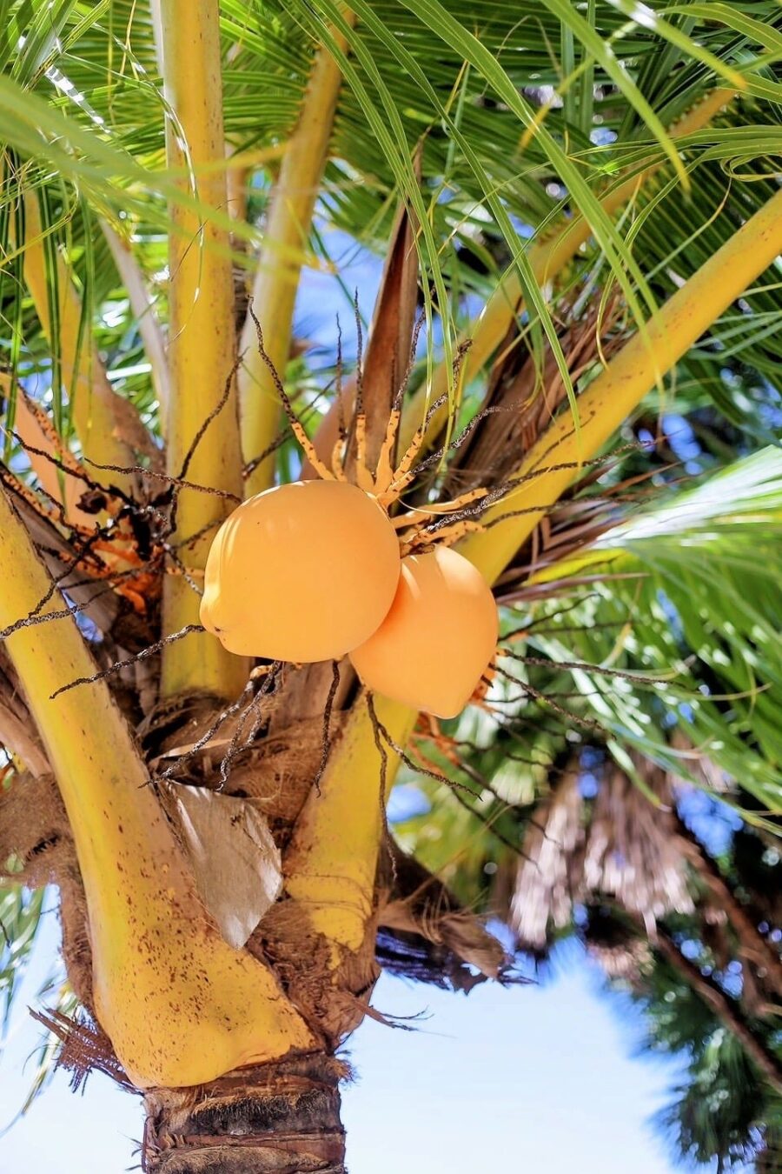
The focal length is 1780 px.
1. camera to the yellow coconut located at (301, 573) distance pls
Maybe 1.71 m.
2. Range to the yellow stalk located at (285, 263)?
I'd estimate 2.51 m.
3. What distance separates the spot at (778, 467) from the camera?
2.24 m or so.
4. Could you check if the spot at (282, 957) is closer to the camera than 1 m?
No
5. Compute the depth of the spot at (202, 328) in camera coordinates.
It's 2.07 m away.
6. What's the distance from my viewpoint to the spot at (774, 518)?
It's about 2.22 m away.
